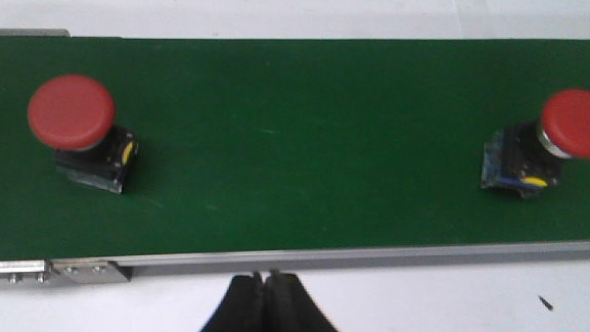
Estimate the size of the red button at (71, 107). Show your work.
Real size ≈ 3.7 cm
Opposite edges: (71, 75), (71, 149)
Size in pixels = 149 - 75 = 74 px
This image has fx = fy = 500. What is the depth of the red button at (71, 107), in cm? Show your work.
Distance = focal length * real size / size in pixels = 500 * 3.7 / 74 = 25.0 cm
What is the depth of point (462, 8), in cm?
44.0
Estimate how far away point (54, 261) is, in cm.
28.4
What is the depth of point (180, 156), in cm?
31.0
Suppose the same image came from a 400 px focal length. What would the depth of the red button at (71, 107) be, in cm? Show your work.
Distance = focal length * real size / size in pixels = 400 * 3.7 / 74 = 20.0 cm
